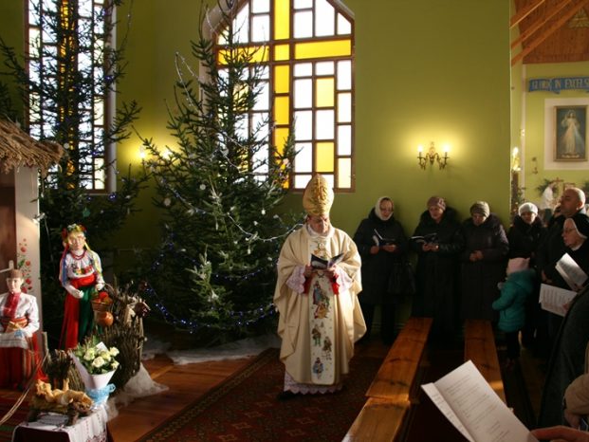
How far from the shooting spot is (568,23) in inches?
743

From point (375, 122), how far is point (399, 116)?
36cm

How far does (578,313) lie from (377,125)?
5.95 m

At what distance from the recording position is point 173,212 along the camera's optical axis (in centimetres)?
827

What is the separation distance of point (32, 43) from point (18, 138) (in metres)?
2.93

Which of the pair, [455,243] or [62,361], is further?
[455,243]

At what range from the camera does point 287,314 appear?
6.35m

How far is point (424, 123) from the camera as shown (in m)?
8.89

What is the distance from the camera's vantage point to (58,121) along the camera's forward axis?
27.9 ft

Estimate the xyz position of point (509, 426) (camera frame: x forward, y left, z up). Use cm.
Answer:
(208, -70, -67)

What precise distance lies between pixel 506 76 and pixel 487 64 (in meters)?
0.31

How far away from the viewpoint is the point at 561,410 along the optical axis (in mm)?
3490

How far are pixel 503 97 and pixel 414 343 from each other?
4.10 m

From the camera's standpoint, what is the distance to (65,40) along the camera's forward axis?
894cm

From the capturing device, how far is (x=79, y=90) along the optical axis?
8678mm

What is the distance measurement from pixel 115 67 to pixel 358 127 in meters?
3.90

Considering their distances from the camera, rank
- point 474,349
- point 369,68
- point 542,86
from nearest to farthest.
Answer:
point 474,349
point 369,68
point 542,86

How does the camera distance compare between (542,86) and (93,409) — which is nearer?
(93,409)

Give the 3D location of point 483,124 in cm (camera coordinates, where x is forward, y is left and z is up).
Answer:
(871, -257, 131)

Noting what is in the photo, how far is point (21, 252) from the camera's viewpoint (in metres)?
7.02

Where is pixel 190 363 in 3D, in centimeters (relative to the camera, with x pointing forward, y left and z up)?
(754, 124, -169)

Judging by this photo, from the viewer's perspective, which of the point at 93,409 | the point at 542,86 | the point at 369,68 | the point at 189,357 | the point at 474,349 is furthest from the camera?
the point at 542,86

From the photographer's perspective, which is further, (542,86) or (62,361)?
(542,86)
